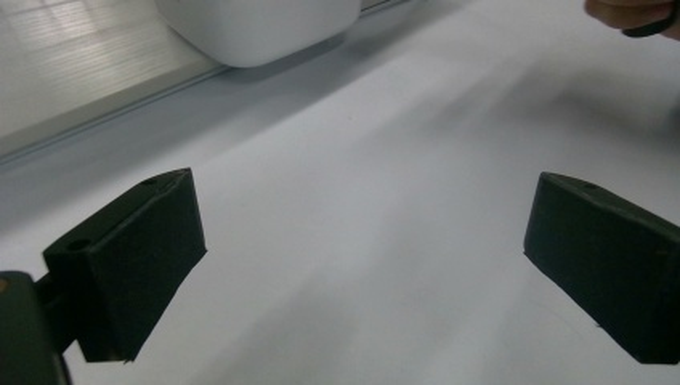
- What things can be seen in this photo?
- Two dark gripper jaws, a pale surface, a white rounded object, part of a hand
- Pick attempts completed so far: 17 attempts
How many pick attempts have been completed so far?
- 17 attempts have been completed so far.
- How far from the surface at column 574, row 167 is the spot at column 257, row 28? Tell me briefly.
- About 200 mm.
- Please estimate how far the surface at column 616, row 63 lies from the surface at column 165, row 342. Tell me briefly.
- approx 370 mm
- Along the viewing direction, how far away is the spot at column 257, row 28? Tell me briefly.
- Depth: 196 mm.
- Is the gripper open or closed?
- Wide open
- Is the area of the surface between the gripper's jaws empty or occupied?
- It is empty, with only soft shadows on it.
